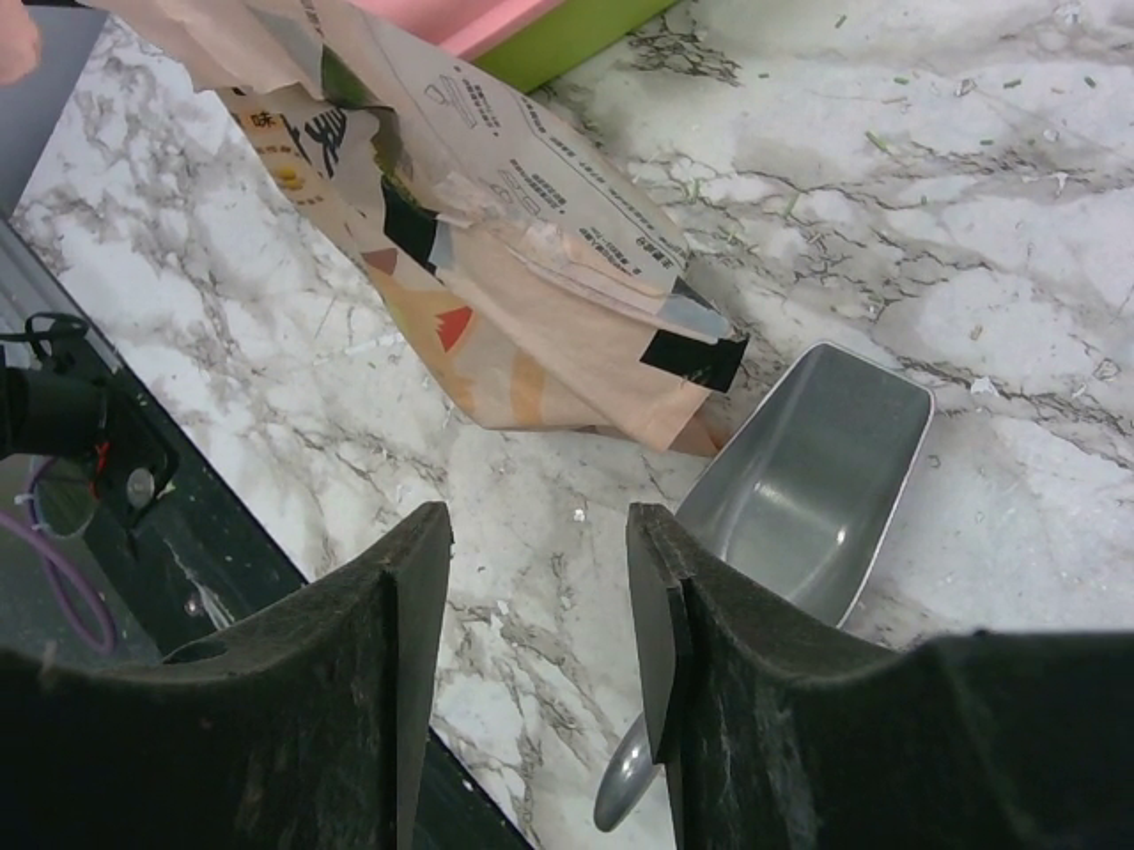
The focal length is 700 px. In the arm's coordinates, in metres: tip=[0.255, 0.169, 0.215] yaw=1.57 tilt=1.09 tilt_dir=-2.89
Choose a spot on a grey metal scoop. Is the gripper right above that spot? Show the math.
Grey metal scoop: pixel (792, 505)
Spot straight below the gripper: (734, 523)
Offset right in the image ≈ 0.027 m
Offset up in the image ≈ 0.007 m
Image right, in the arm's axes = (cos(yaw), sin(yaw)) = (cos(1.57), sin(1.57)) = (0.001, 1.000)
Image up, in the arm's axes = (-sin(yaw), cos(yaw)) = (-1.000, 0.001)
Move = offset right · image right + offset up · image up = 0.027 · (0.001, 1.000) + 0.007 · (-1.000, 0.001) = (-0.007, 0.027) m
New position = tip + move = (0.255, 0.169) + (-0.007, 0.027) = (0.248, 0.196) m
Length of the move = √((-0.007)² + 0.027²) = 0.028 m
Lined up (within 0.02 m)? 0.028 ≥ 0.02, so no
